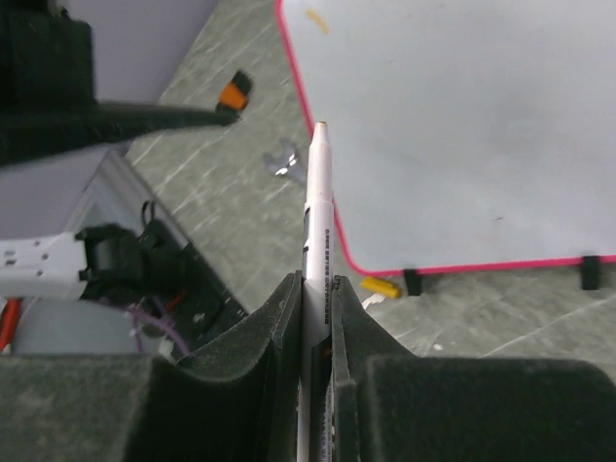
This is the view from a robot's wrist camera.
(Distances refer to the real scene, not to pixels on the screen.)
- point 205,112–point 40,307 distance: 30 inches.
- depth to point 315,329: 5 inches.
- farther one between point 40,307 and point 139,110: Point 40,307.
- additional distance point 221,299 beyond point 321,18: 8 inches.
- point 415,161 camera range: 14 inches.
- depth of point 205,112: 8 inches.
